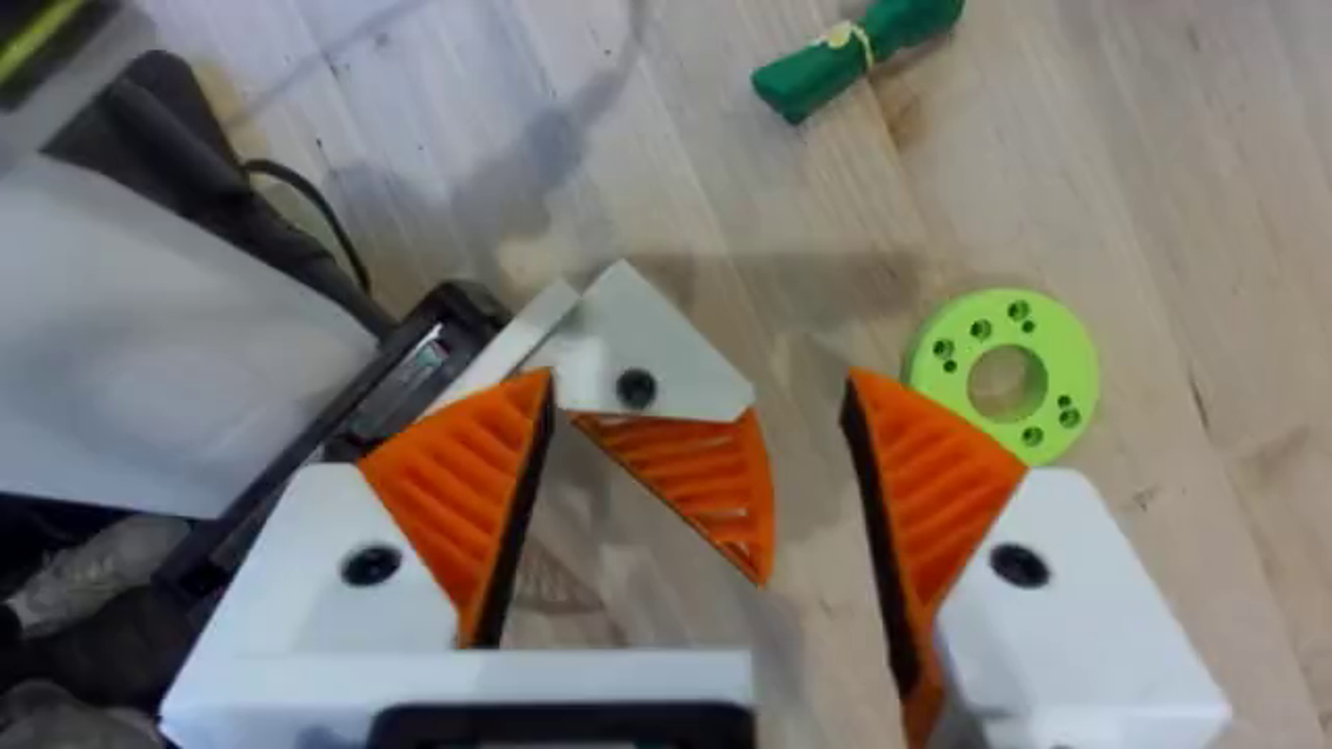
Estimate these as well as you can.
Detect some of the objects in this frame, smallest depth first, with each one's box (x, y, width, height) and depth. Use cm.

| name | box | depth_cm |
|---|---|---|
| green cloth bundle | [751, 0, 213, 125] | 34.9 |
| lime green ring | [903, 289, 196, 177] | 36.8 |

